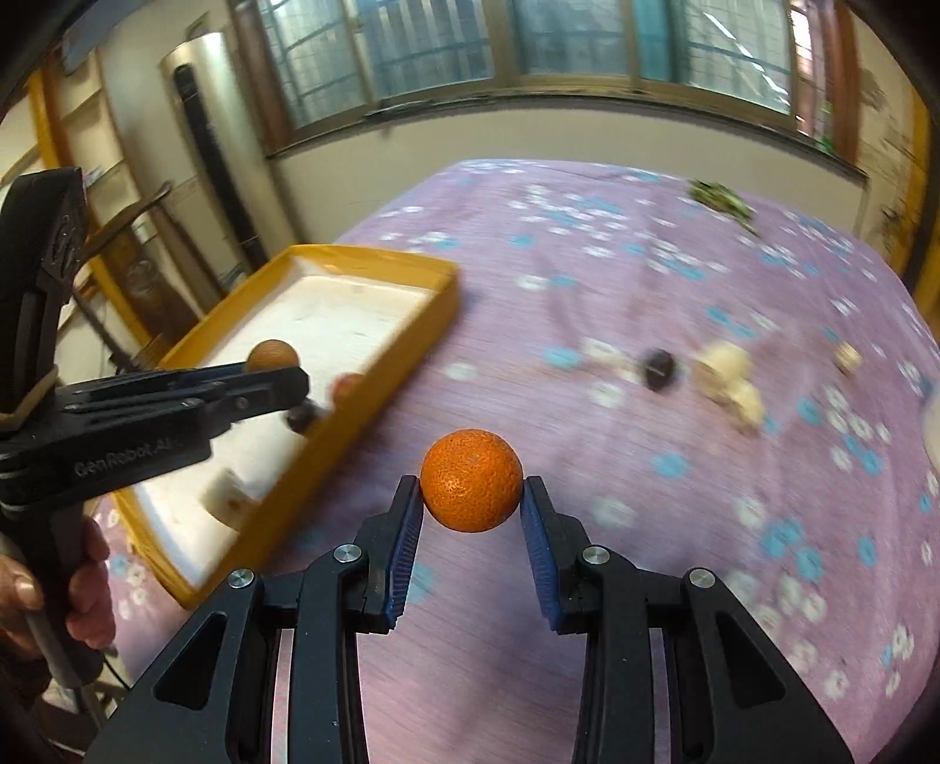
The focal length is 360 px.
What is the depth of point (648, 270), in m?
0.30
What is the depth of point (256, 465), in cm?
22.5
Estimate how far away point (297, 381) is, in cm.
14.8
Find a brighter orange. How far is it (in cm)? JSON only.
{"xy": [471, 473], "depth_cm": 10.8}
